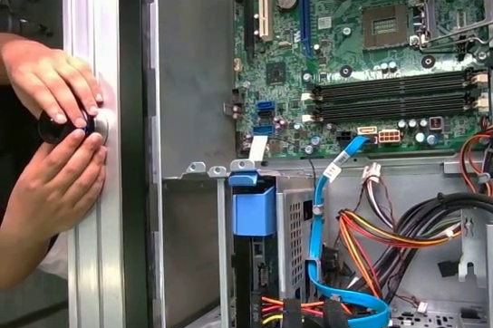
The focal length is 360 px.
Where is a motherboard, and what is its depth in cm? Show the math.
Location: (357, 45)
Edges: (235, 56), (488, 56)
Span in the image = 488 − 235 = 253 px
Actual span ≈ 25.0 cm
Distance from the camera = focal length × actual span / span in the image = 360 × 25.0 / 253 = 35.6 cm
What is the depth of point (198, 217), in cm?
32.7
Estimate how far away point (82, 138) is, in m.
0.45
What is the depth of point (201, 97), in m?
0.34
